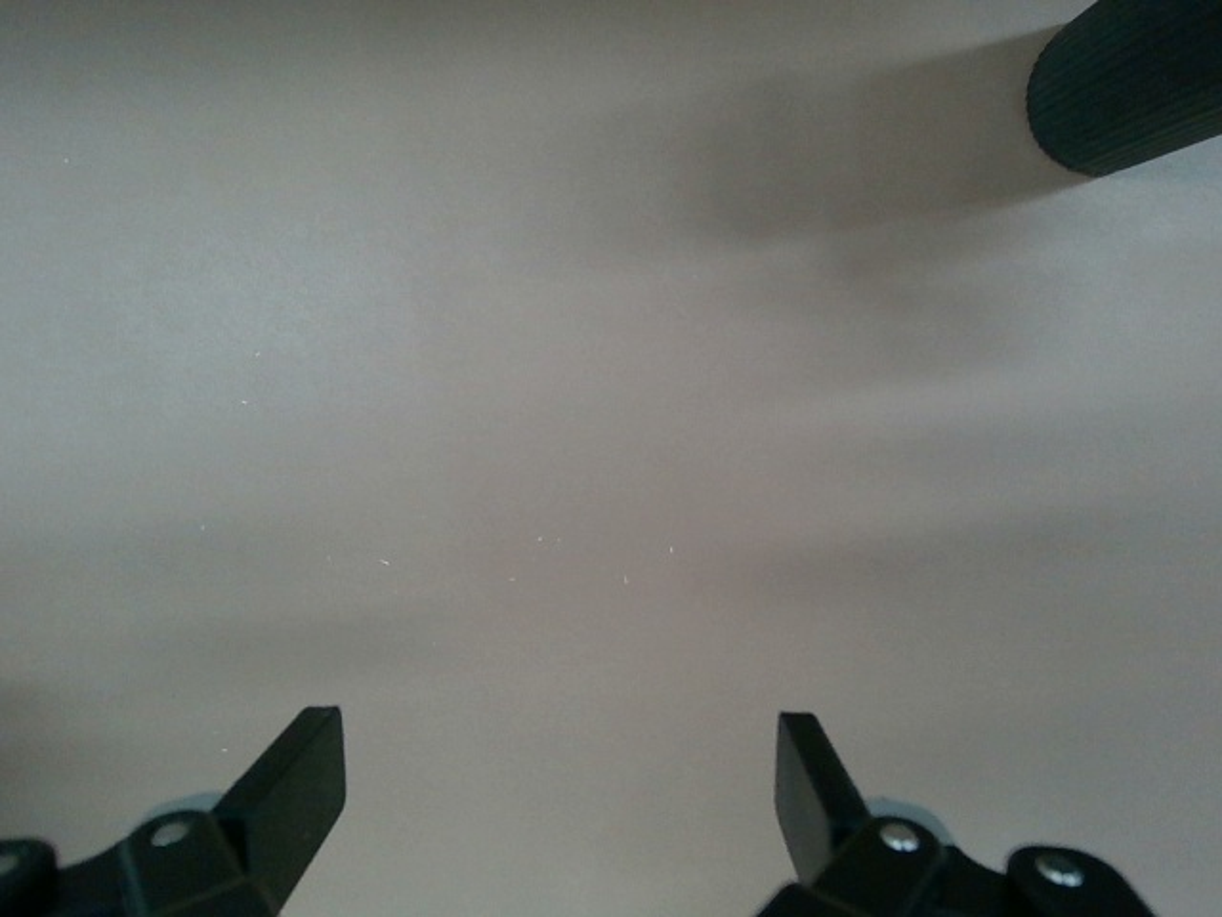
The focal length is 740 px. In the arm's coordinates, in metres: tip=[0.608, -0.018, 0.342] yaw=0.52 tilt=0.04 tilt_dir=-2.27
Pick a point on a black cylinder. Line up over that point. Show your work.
Black cylinder: at (1127, 85)
Going straight down, the gripper lands at: (613, 484)
Error right in the picture ~ 0.265 m
Error up in the picture ~ 0.215 m
Picture right, in the arm's axes = (cos(yaw), sin(yaw)) = (cos(0.52), sin(0.52)) = (0.868, 0.497)
Picture up, in the arm's axes = (-sin(yaw), cos(yaw)) = (-0.497, 0.868)
Move = error right * picture right + error up * picture up = 0.265 * (0.868, 0.497) + 0.215 * (-0.497, 0.868) = (0.123, 0.318) m
New position = tip + move = (0.608, -0.018) + (0.123, 0.318) = (0.731, 0.300) m
Distance to move = sqrt(0.123**2 + 0.318**2) = 0.341 m
Already lined up (within 0.02 m)? 0.341 >= 0.02, so no
